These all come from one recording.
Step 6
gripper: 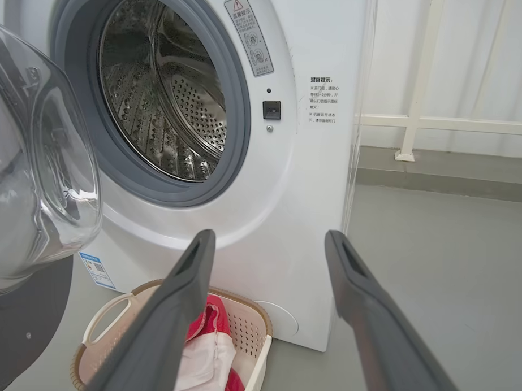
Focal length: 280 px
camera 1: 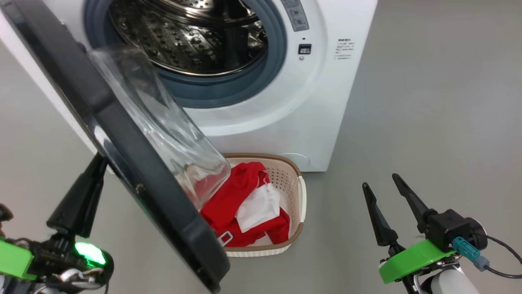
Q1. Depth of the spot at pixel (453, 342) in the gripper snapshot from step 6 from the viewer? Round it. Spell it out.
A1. fifty-three centimetres

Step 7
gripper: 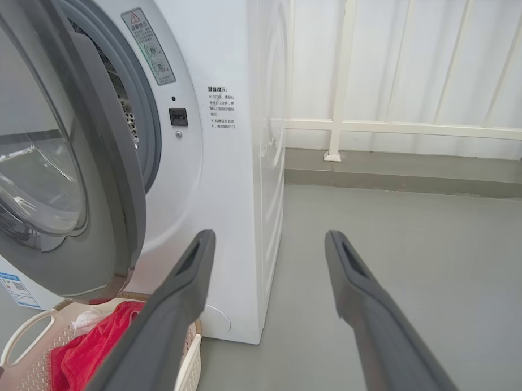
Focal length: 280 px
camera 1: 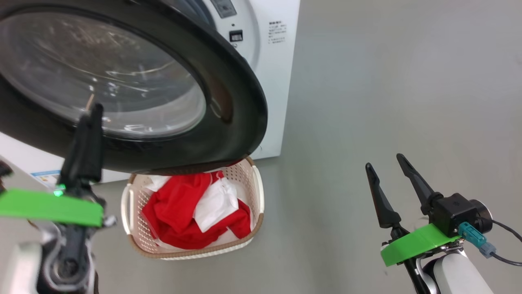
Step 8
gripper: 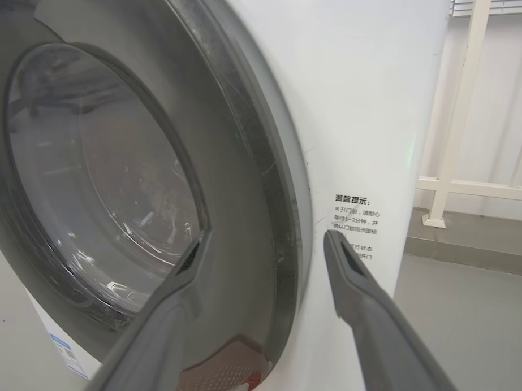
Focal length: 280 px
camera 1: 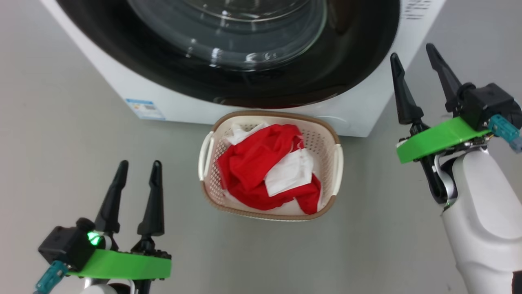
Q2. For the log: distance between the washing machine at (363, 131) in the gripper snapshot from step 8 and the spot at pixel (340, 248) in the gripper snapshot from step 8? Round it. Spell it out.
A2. ten centimetres

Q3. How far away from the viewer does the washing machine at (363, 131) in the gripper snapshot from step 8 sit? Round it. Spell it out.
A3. seventeen centimetres

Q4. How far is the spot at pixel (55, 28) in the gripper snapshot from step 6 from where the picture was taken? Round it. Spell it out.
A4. thirty-nine centimetres

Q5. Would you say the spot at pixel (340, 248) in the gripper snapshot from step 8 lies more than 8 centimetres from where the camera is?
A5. yes

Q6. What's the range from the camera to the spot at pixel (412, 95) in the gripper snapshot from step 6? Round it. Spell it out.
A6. one hundred nine centimetres

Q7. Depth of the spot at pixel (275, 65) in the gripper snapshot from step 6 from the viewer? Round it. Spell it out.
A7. thirty-two centimetres

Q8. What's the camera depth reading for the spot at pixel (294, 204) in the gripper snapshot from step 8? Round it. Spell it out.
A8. seventeen centimetres

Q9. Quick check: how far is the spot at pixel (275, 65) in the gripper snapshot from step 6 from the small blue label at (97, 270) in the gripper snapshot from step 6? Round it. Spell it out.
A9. sixty-three centimetres

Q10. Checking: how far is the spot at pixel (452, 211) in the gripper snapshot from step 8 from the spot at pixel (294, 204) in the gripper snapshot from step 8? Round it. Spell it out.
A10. one hundred twenty-three centimetres

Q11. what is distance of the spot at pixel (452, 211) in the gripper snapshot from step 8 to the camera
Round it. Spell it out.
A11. one hundred thirteen centimetres

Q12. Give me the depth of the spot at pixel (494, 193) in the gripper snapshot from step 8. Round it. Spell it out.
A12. ninety-four centimetres

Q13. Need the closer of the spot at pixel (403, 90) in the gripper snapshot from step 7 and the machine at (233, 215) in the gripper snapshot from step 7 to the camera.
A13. the machine at (233, 215) in the gripper snapshot from step 7

